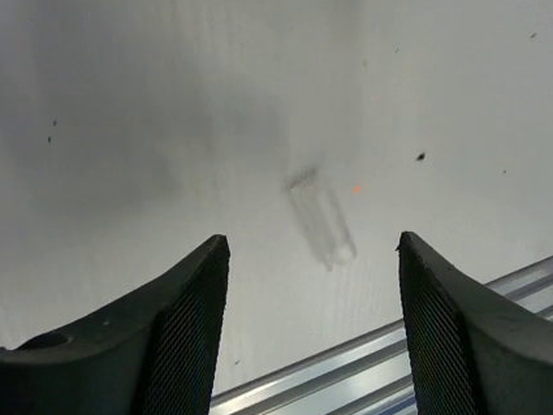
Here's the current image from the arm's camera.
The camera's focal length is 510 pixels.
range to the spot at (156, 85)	148 millimetres
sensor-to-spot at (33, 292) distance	162 millimetres
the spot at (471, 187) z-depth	235 millimetres
